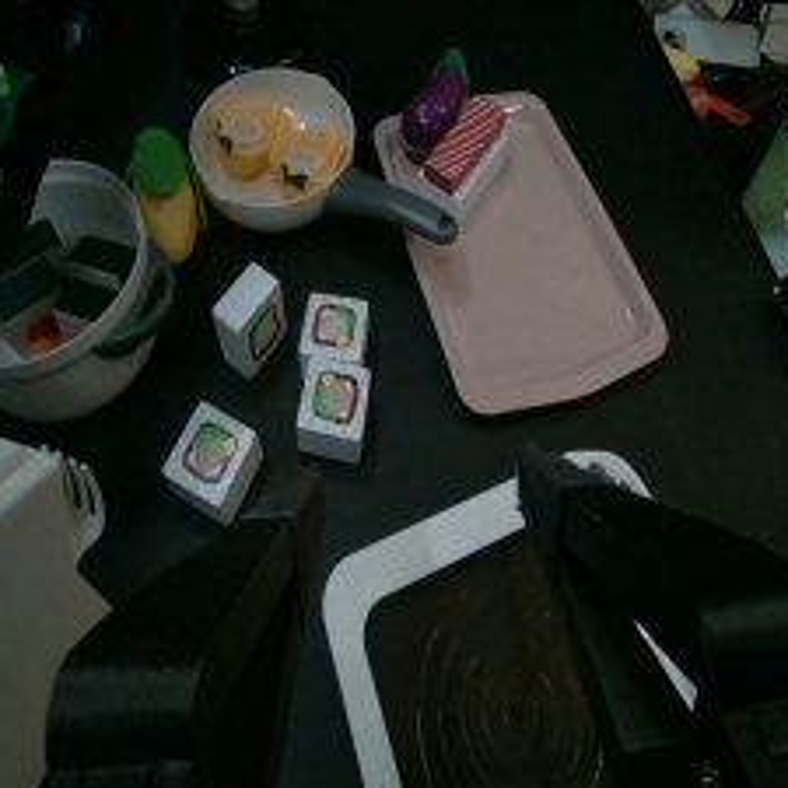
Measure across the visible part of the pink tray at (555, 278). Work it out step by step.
Physical size ≈ 16.1 cm
Edges: (417, 280), (606, 214)
Size in pixels = √((606 - 417)² + (280 - 214)²) = 200 px
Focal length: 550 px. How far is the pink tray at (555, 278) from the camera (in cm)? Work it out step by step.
Depth = focal length · physical size / size in pixels = 550 · 16.1 / 200 = 44.3 cm
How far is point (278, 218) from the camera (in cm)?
39.9
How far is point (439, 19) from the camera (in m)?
0.55
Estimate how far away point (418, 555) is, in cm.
32.3
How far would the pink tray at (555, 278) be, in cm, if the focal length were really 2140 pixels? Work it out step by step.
Depth = focal length · physical size / size in pixels = 2140 · 16.1 / 200 = 172.3 cm
